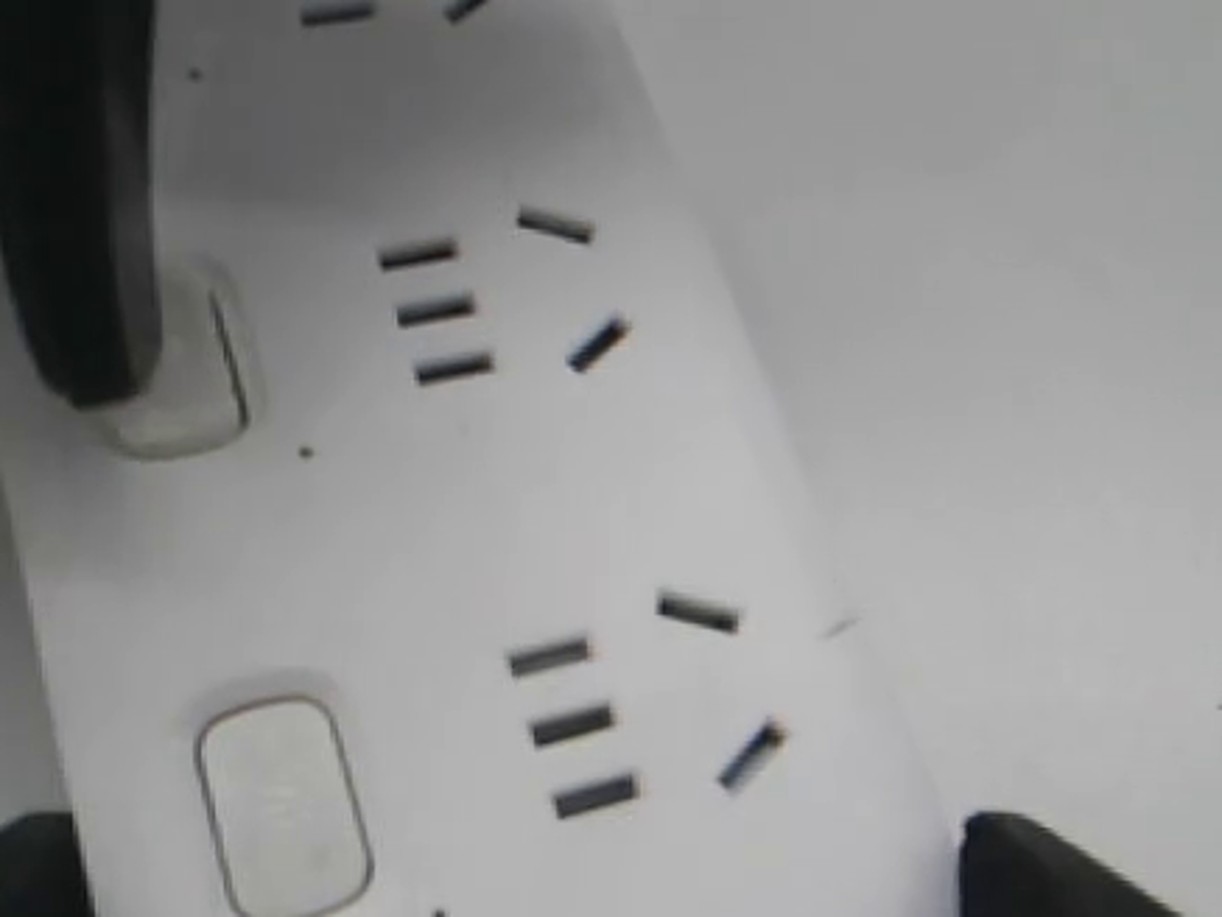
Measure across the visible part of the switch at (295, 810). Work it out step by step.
Actual size ≈ 1.0 cm
Endpoints: (216, 830), (354, 796)
Apparent size = √((354 - 216)² + (830 - 796)²) = 142 px
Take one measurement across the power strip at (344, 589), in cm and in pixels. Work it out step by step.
Actual size ≈ 6.2 cm
Endpoints: (51, 694), (781, 435)
Apparent size = √((781 - 51)² + (694 - 435)²) = 775 px
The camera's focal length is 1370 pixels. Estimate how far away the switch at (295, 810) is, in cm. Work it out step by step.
Distance from the camera = focal length × actual size / apparent size = 1370 × 1.0 / 142 = 9.6 cm
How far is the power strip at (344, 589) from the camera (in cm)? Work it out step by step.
Distance from the camera = focal length × actual size / apparent size = 1370 × 6.2 / 775 = 11.0 cm
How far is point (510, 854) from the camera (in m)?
0.101
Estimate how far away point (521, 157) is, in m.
0.123
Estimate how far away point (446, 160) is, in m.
0.122
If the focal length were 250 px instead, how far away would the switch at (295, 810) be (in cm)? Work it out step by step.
Distance from the camera = focal length × actual size / apparent size = 250 × 1.0 / 142 = 1.8 cm
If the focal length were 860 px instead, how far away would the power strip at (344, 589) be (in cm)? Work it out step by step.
Distance from the camera = focal length × actual size / apparent size = 860 × 6.2 / 775 = 6.9 cm
